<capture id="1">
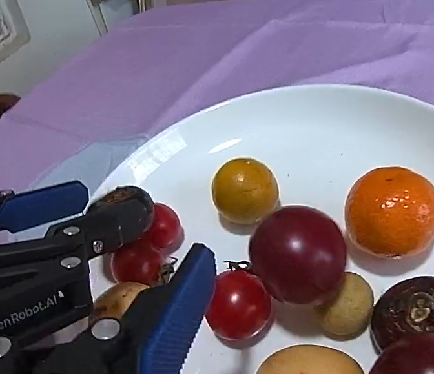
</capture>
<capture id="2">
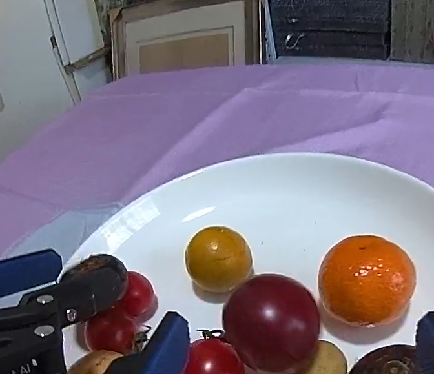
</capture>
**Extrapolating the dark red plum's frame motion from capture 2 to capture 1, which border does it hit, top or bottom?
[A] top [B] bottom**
[A]

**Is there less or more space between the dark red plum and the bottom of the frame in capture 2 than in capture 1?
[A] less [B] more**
[A]

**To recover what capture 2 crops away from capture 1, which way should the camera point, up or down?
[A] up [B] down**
[B]

